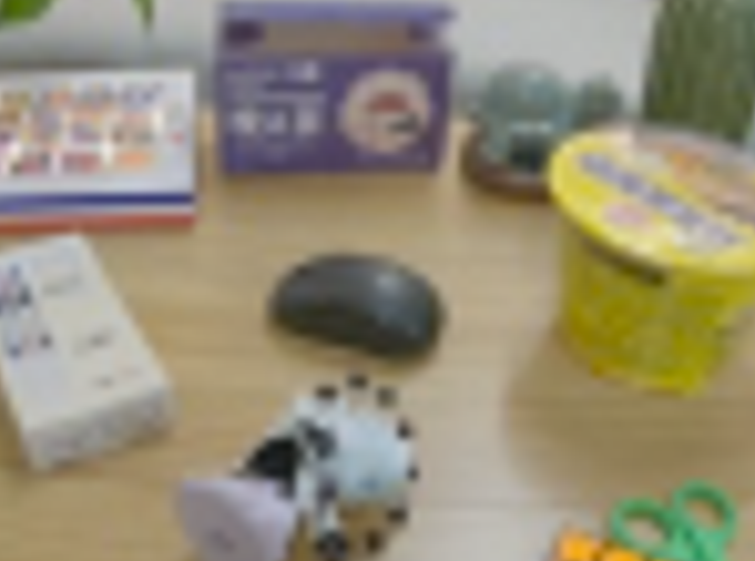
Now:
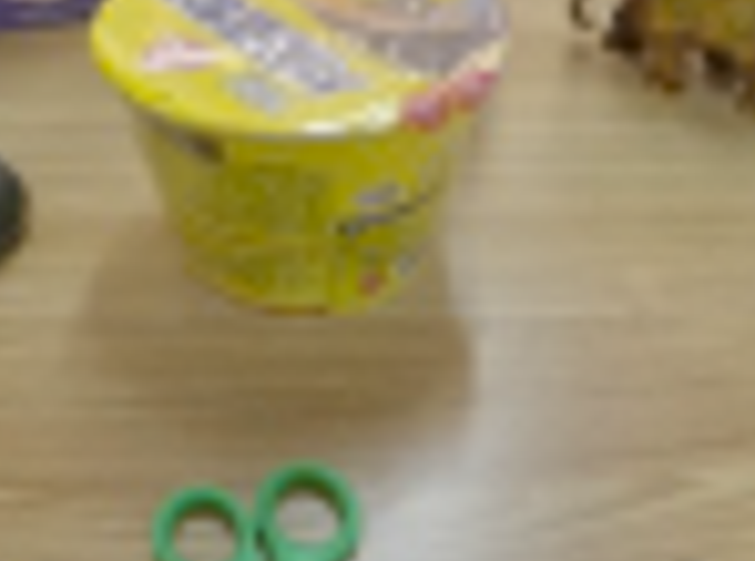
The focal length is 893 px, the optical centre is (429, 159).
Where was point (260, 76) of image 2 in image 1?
[686, 233]
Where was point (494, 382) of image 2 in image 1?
out of view
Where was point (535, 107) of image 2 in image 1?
out of view
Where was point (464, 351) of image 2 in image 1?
out of view
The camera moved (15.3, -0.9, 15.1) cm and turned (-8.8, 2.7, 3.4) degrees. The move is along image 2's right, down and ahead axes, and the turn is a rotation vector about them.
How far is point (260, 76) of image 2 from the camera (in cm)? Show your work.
In image 1: (686, 233)
Lens distortion: small
Corrected for the turn = (686, 233) rotated by (8.8, -2.7, -3.4) degrees = (641, 82)
Parallax in x = 641 - 260 = 381 px
Pixels from centre = 641 - 429 = 212 px
Depth = (focal length * move right - pixels from centre * move ahead) / parallax = (893 * 15.3 - 212 * 15.1) / 381 = (13662.9 - 3201.2) / 381 = 10461.7 / 381 = 27.5 cm
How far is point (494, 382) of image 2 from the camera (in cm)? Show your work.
In image 1: out of view, so can't triangulate
Depth by eye: about 30.2 cm
